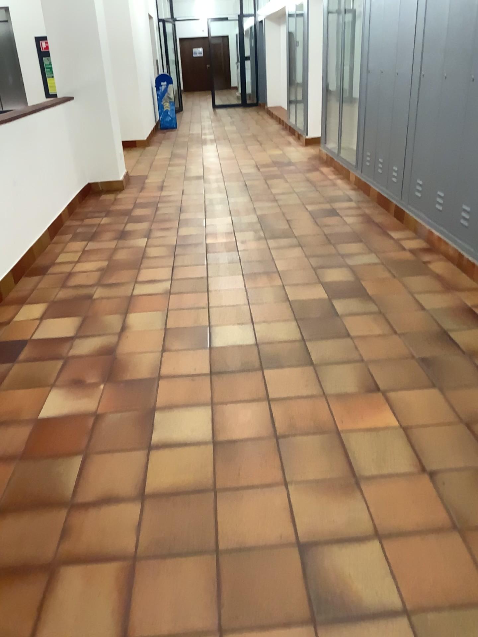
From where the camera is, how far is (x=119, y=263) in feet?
13.1

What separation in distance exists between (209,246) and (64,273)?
3.71 ft

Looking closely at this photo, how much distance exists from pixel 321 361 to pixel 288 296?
2.63 ft

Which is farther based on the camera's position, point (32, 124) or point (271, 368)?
point (32, 124)

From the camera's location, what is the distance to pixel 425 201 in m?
4.05

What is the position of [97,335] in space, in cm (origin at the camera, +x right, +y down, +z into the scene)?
(-78, 14, 295)

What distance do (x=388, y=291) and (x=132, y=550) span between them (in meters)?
2.30

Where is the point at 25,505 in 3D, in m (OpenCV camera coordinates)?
(-0.73, 0.66, 1.82)

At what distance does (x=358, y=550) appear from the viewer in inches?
62.8

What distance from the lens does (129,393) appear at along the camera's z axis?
2.42 m

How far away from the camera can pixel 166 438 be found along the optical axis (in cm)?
212

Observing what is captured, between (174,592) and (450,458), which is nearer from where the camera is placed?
(174,592)

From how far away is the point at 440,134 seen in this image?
12.1ft

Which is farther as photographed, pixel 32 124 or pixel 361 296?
pixel 32 124

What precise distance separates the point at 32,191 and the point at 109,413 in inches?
102

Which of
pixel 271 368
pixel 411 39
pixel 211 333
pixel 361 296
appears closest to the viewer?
pixel 271 368

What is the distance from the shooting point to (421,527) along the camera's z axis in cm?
167

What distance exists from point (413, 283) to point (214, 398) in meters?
1.74

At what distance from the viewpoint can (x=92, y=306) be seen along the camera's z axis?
331 cm

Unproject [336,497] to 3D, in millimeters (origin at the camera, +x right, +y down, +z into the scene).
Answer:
(331, 628, 1790)

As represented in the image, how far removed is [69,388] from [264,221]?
2796mm

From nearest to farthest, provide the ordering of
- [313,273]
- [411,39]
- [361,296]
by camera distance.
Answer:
[361,296]
[313,273]
[411,39]

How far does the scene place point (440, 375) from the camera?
2.44 metres
